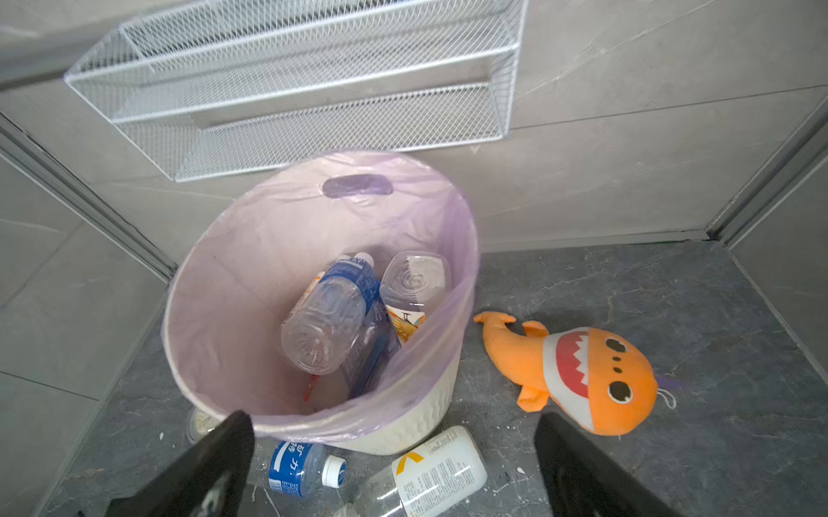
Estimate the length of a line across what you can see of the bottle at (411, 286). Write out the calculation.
True size ≈ 7.3 cm
Edge pixels: (389, 313), (439, 255)
Size in the image = √((439 − 389)² + (313 − 255)²) = 77 px
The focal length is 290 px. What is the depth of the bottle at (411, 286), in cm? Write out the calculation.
Depth = focal length × true size / size in the image = 290 × 7.3 / 77 = 27.5 cm
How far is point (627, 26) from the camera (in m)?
0.329
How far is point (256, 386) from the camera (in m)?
0.292
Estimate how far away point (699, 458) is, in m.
0.351
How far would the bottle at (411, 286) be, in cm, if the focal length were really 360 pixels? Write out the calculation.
Depth = focal length × true size / size in the image = 360 × 7.3 / 77 = 34.1 cm
